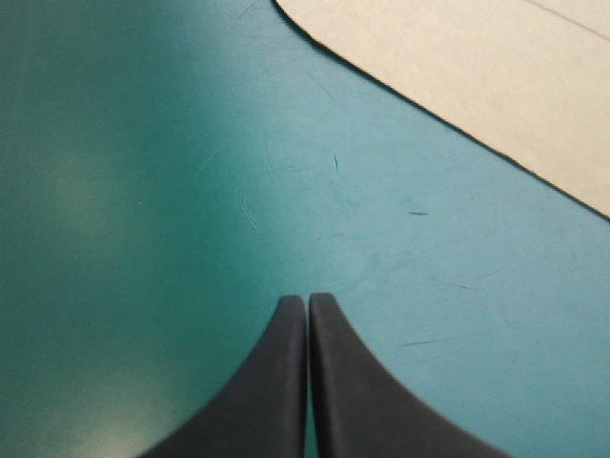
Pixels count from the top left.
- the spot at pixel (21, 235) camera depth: 24.2 centimetres
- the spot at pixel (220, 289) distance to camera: 22.7 centimetres
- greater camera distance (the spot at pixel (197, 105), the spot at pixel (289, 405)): The spot at pixel (197, 105)
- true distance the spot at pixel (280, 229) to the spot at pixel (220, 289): 4.1 centimetres
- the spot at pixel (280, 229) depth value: 23.7 centimetres
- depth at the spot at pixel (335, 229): 23.7 centimetres
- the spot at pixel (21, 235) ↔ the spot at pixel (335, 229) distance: 15.9 centimetres
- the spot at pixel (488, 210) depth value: 23.8 centimetres
